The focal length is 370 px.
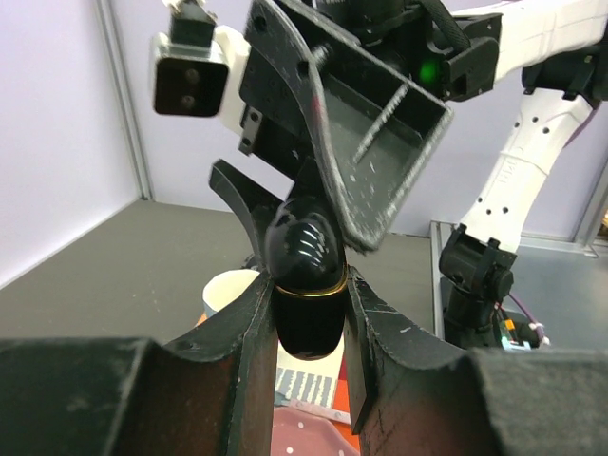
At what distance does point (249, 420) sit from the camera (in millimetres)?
75

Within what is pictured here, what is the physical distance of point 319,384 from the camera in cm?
46.2

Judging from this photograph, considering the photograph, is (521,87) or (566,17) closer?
(566,17)

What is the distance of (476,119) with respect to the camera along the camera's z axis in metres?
0.711

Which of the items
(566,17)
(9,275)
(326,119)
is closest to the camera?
(326,119)

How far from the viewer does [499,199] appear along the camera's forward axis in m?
0.460

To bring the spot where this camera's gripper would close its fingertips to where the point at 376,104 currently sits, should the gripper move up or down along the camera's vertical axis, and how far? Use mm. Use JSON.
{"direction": "up", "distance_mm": 75}

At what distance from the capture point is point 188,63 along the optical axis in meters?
0.209

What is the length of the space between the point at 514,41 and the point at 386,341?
13.10 inches

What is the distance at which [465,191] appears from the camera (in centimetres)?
78.3

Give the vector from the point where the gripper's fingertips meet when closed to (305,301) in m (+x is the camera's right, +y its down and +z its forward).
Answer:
(-0.002, 0.002, -0.040)

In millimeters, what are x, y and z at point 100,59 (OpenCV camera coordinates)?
(-454, -368, 799)

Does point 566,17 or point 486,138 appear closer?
point 566,17

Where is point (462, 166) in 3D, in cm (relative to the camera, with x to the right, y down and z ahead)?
(31.5, -12.7, 76.0)

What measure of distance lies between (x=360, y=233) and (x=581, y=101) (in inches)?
17.05

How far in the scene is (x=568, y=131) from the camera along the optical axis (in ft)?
1.412

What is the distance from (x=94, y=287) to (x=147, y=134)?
43.2cm

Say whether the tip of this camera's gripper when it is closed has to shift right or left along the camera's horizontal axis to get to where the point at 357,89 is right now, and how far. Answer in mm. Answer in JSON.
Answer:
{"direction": "right", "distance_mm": 21}

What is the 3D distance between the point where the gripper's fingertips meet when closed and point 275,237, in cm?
3.8

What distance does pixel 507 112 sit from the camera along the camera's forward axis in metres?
0.693

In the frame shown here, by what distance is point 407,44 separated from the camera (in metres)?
0.255

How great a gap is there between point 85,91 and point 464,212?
0.847 m

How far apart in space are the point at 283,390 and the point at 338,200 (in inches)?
15.28

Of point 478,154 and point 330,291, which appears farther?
point 478,154

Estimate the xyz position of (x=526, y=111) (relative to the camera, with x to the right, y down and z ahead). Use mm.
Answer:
(264, -142, 446)

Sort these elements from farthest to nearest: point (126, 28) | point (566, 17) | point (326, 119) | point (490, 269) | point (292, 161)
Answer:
point (126, 28) > point (490, 269) > point (566, 17) > point (292, 161) > point (326, 119)

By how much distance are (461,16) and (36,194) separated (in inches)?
29.96
